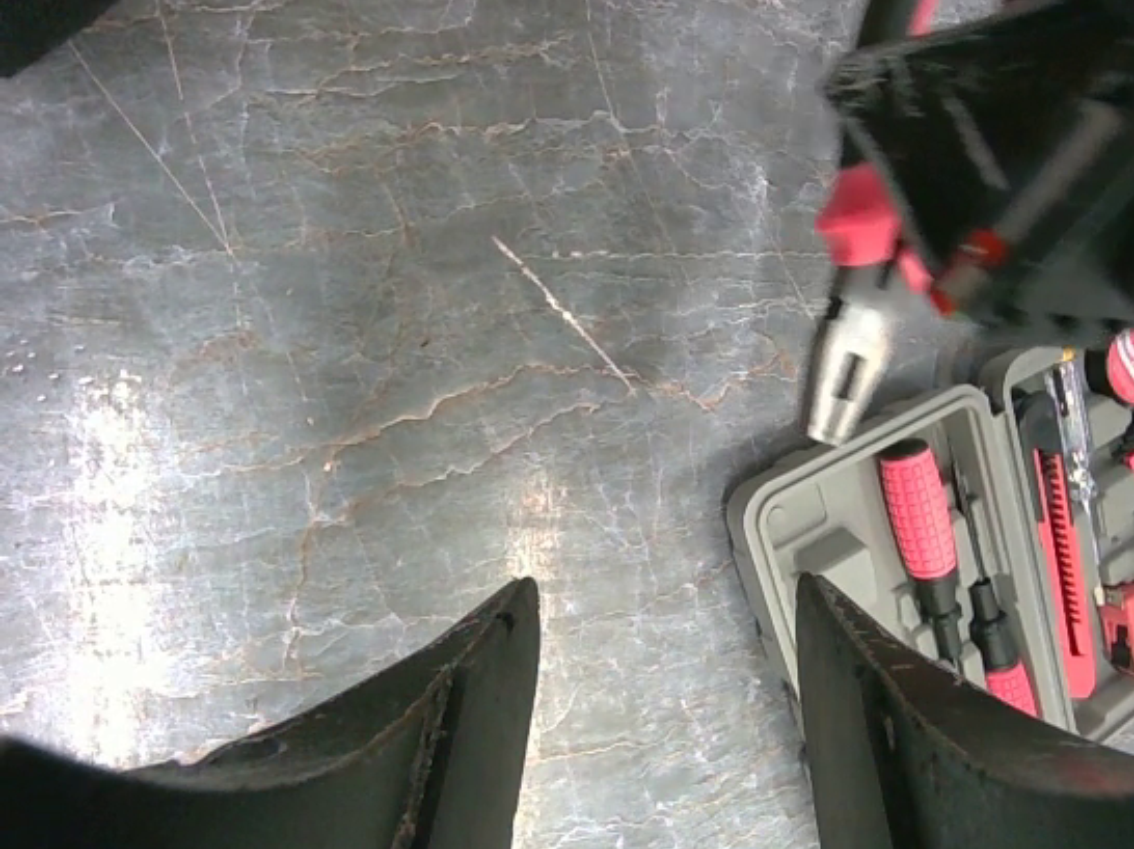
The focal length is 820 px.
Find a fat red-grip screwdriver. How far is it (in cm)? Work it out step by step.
Pixel: (910, 478)
Opposite edges: (901, 558), (954, 548)
Size in the image = √((954 - 901)² + (558 - 548)²) = 54 px
Real size ≈ 2.1 cm
Distance from the camera = focal length · real size / size in the image = 820 · 2.1 / 54 = 31.9 cm
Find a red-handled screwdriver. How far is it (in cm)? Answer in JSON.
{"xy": [989, 627], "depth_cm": 34.8}
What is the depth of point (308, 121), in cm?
22.9
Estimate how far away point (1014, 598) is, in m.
0.350
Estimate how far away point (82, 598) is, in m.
0.221
